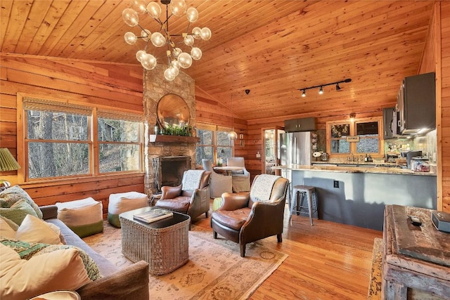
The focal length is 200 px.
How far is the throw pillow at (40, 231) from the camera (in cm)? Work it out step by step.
Endpoints: (16, 231), (64, 241)
True span ≈ 32.6 cm
Apparent span = √((64 − 16)² + (241 − 231)²) = 49 px
Distance from the camera = focal length × true span / apparent span = 200 × 32.6 / 49 = 133.1 cm
